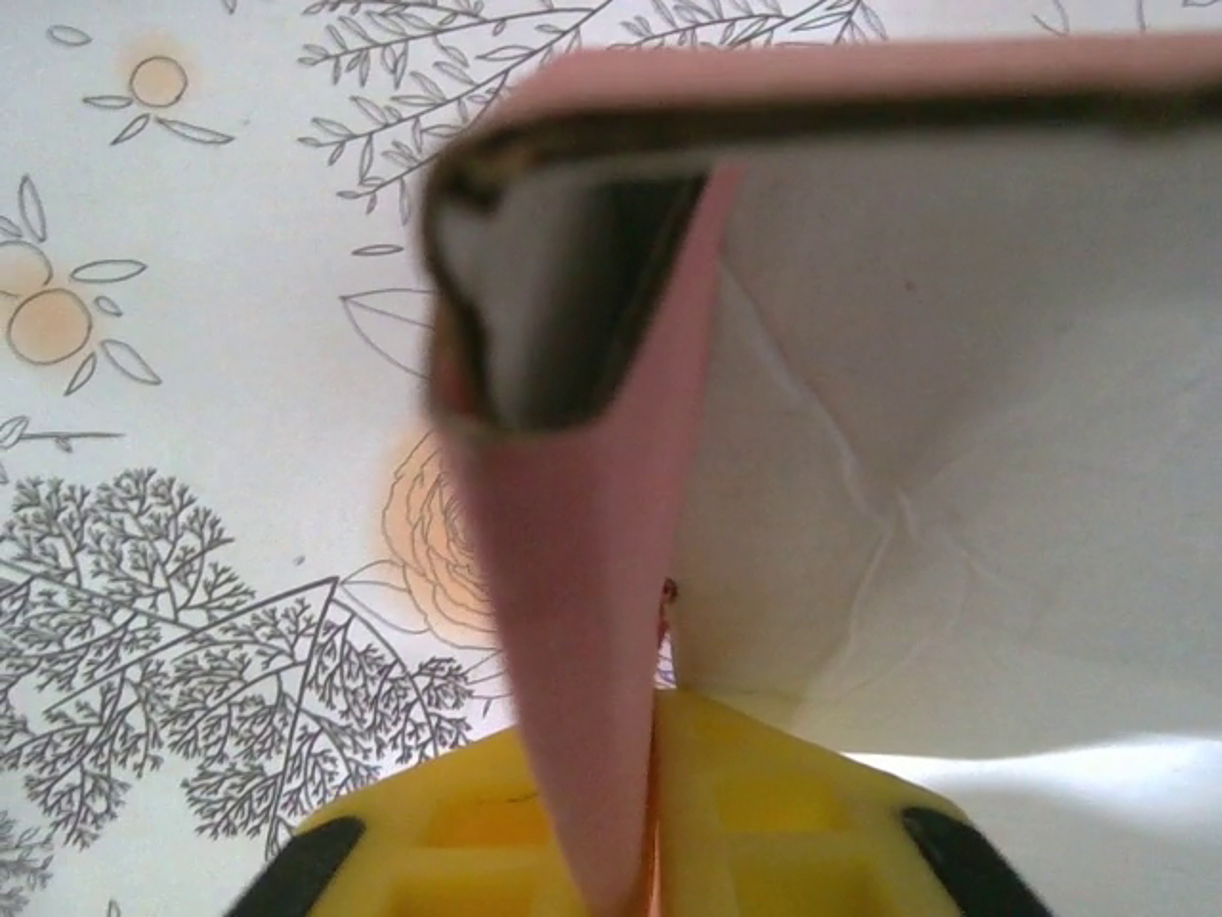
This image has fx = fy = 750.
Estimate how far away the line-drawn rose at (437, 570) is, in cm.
12.4
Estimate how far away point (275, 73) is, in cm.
11.9
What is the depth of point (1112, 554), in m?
0.120
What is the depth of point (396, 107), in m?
0.121
